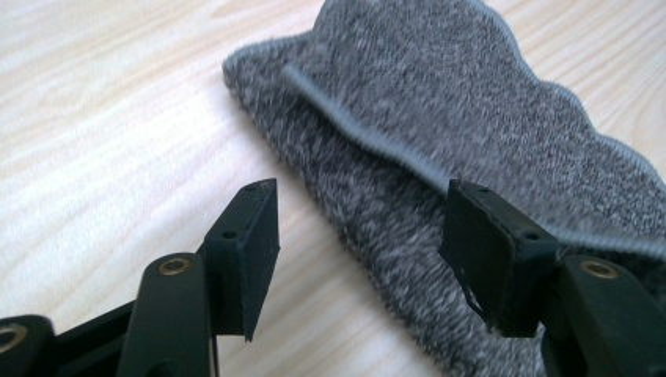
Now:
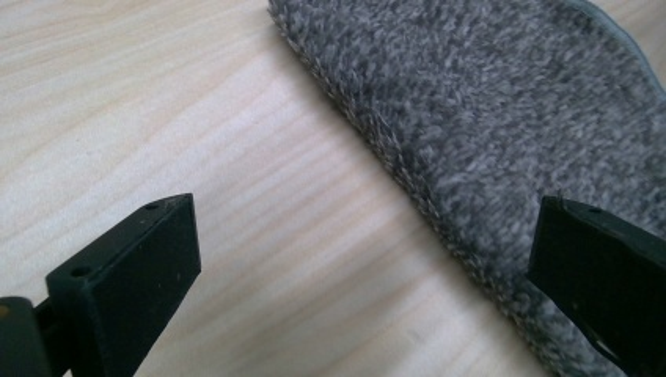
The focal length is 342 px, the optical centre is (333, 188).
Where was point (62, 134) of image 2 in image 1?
[44, 241]
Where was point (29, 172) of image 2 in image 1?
[16, 281]
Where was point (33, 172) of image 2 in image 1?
[20, 281]
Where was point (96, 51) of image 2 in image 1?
[71, 152]
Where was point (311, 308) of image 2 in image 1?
out of view
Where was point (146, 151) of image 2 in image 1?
[123, 252]
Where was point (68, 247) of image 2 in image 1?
hidden
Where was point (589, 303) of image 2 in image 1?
on the gripper
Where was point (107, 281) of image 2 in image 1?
on the gripper
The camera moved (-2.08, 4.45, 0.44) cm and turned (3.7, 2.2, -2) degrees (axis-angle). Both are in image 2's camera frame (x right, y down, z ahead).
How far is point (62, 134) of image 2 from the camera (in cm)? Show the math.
Same point in image 1: (44, 241)
Lens distortion: small
Corrected for the turn = (44, 241) rotated by (-3.7, -2.2, 2) degrees = (15, 255)
Disparity in y = 255 - 134 = 121 px
Pixels from centre = 255 - 188 = 67 px
Depth = (focal length * move down - pixels from centre * move ahead) / disparity = (342 * 4.45 - 67 * 0.44) / 121 = (1521.9 - 29.48) / 121 = 1492.42 / 121 = 12.3 cm
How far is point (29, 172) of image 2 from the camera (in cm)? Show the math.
Same point in image 1: (16, 281)
Lens distortion: small
Corrected for the turn = (16, 281) rotated by (-3.7, -2.2, 2) degrees = (-20, 297)
Disparity in y = 297 - 172 = 125 px
Pixels from centre = 297 - 188 = 109 px
Depth = (focal length * move down - pixels from centre * move ahead) / disparity = (342 * 4.45 - 109 * 0.44) / 125 = (1521.9 - 47.96) / 125 = 1473.94 / 125 = 11.8 cm
